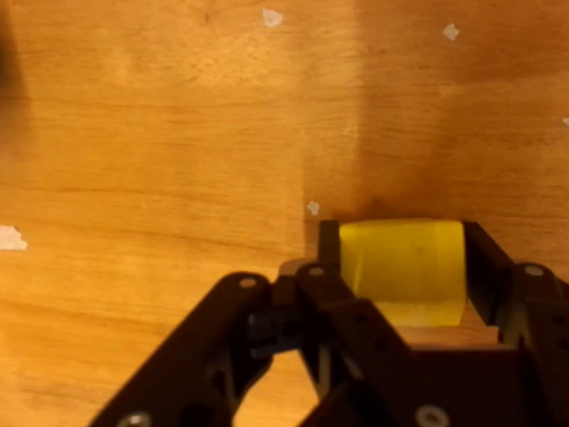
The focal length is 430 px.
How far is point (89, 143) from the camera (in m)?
0.20
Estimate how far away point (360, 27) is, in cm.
15.7
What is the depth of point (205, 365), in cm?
8.7
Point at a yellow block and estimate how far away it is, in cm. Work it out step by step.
Position in the image: (402, 254)
Edge pixels: (402, 220), (404, 325)
Apparent size = sqrt((404 - 402)**2 + (325 - 220)**2) = 105 px
Physical size ~ 3.6 cm
Distance from the camera = focal length * physical size / apparent size = 430 * 3.6 / 105 = 14.7 cm
